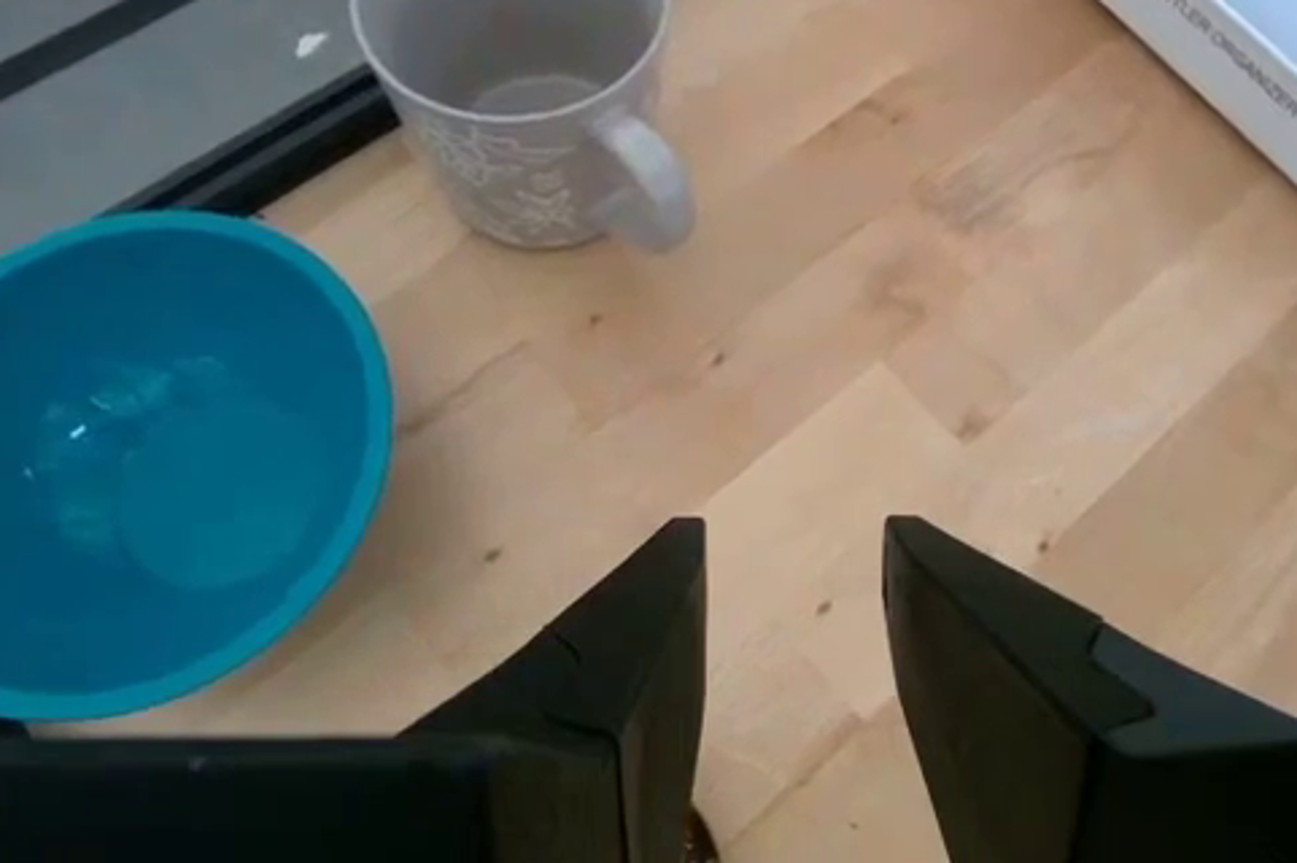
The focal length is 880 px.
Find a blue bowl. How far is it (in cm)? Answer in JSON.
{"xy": [103, 470], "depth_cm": 29.8}
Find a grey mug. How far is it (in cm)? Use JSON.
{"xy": [521, 68], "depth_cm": 36.2}
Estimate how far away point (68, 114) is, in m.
1.377
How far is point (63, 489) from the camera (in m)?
0.289
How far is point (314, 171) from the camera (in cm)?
35.5
